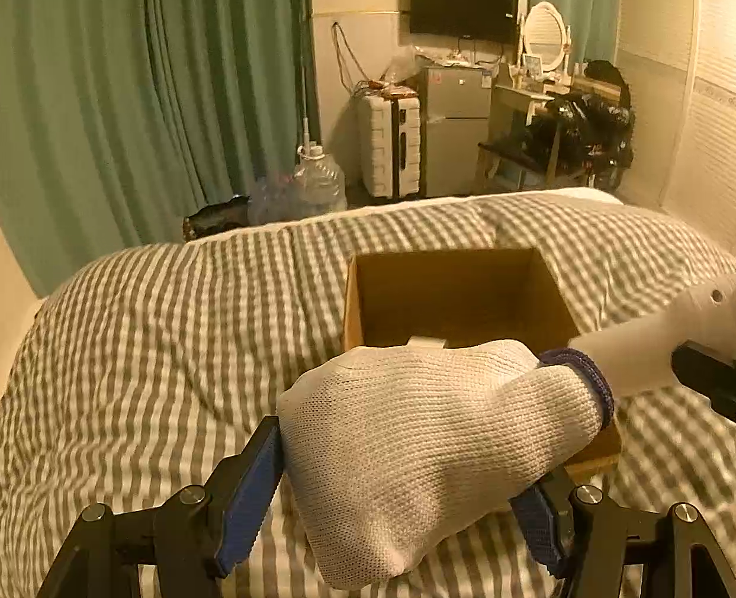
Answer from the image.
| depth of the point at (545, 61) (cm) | 187.6 |
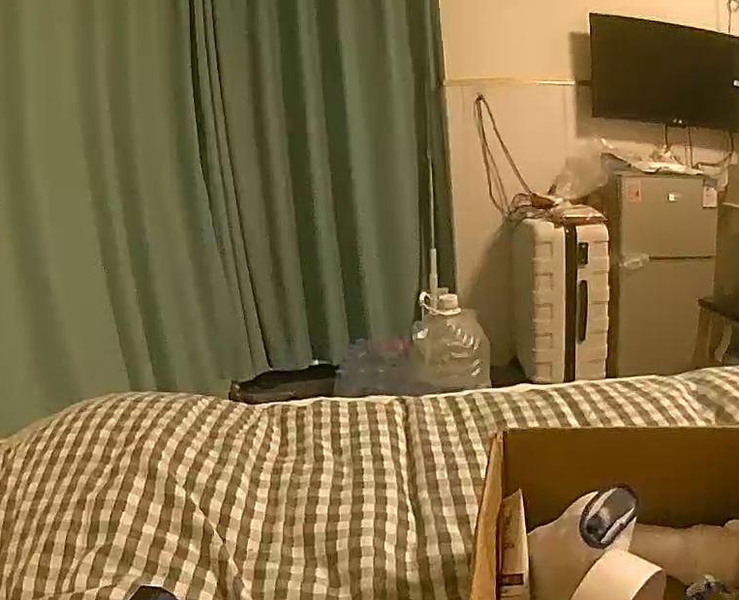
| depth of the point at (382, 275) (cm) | 241.6 |
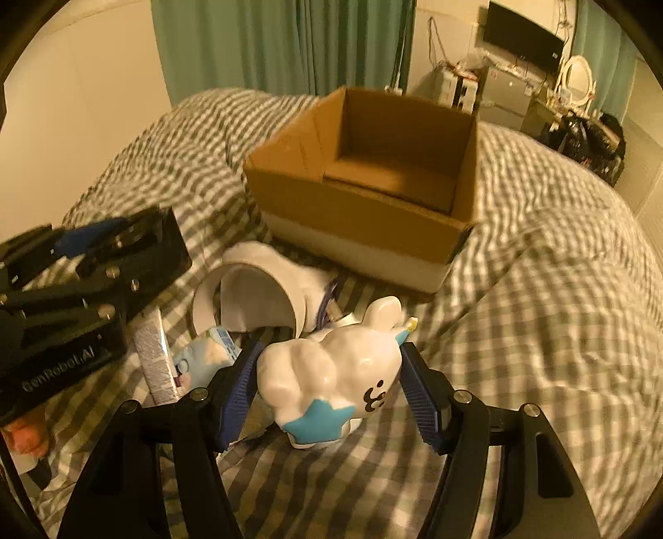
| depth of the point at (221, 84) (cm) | 91.9 |
